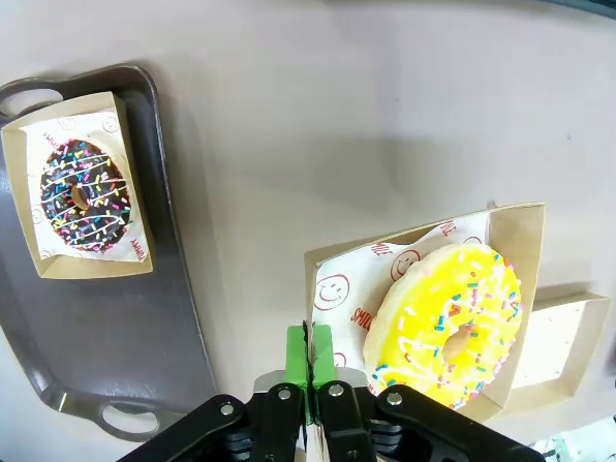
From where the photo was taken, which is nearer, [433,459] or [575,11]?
[433,459]

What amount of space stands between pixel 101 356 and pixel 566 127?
1.707ft

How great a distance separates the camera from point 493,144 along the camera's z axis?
0.874 feet

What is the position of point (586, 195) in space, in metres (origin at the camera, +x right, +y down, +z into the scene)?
(0.255, -0.033, 0.275)

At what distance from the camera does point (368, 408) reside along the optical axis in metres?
0.096

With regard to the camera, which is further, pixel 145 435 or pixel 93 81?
pixel 145 435

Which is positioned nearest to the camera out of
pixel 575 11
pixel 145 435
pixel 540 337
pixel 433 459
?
pixel 433 459

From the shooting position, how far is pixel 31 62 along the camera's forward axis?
0.829 feet

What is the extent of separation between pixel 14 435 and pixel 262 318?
0.654 metres

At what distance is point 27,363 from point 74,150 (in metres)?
0.329

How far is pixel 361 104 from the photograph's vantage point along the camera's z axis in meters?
0.263

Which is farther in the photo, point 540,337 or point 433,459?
point 540,337

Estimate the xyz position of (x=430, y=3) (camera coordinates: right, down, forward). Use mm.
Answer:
(91, -168, 231)

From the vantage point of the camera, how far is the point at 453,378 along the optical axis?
0.549 ft

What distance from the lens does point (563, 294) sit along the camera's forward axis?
12.26 inches

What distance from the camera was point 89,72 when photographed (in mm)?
237

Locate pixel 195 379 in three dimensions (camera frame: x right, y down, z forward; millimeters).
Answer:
(-119, 158, 364)

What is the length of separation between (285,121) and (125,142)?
12.0 cm

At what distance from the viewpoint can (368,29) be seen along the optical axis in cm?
24.2

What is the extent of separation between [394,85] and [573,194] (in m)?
0.191

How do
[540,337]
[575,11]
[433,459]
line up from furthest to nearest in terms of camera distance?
[540,337], [575,11], [433,459]

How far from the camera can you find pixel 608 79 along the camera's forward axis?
0.769 feet

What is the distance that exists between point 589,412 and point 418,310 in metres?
0.484
